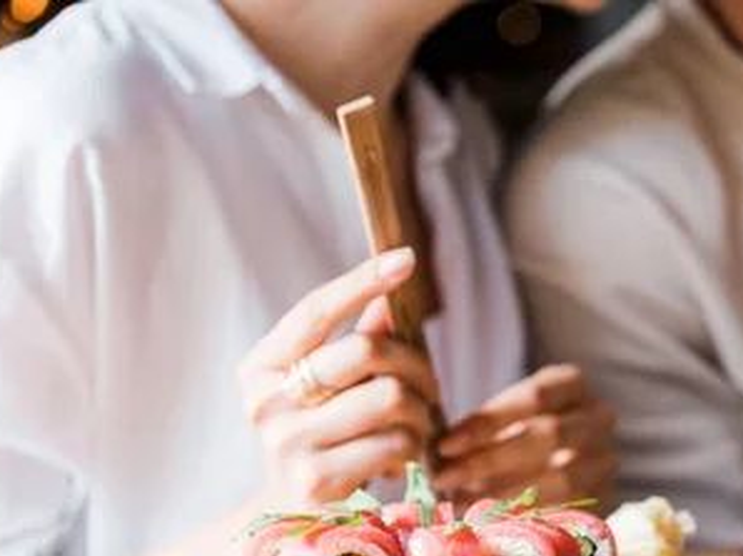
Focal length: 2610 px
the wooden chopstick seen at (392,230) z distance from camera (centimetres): 111
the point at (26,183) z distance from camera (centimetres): 123
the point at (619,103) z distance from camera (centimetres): 146
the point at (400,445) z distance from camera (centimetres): 113
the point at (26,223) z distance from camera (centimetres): 123
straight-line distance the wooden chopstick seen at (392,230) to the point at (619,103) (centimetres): 37
